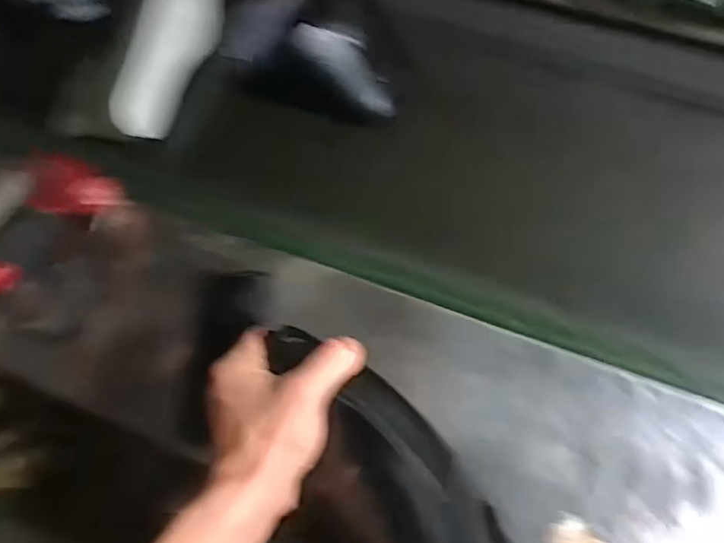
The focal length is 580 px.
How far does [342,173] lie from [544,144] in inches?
10.28

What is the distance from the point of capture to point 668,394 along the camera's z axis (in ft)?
1.760

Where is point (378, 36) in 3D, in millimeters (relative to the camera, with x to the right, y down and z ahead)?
(23, -297, 728)

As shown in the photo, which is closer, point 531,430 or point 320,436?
point 320,436

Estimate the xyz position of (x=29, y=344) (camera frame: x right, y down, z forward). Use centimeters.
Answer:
(-35.3, 7.8, 68.0)

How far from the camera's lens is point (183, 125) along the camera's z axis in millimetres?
762

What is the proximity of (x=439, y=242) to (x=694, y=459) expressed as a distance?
1.258ft

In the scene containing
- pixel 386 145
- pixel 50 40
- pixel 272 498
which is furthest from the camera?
pixel 50 40

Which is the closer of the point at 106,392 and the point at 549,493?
the point at 549,493

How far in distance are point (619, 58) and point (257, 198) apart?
1.606 ft

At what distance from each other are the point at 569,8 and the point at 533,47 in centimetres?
9.7

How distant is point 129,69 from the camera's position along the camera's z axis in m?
0.721

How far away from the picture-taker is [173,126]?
75.8 centimetres

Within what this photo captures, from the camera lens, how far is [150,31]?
731 mm

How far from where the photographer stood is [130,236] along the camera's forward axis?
0.681 m

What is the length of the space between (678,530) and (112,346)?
0.561 metres

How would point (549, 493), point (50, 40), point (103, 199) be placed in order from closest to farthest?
point (549, 493), point (103, 199), point (50, 40)

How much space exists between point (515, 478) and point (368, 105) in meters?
0.461

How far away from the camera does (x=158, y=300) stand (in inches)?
24.93

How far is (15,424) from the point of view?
113.8 centimetres

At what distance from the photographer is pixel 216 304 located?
0.624 m

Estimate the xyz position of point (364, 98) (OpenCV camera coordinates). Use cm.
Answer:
(0.6, -21.3, 71.4)

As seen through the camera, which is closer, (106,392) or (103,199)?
(106,392)
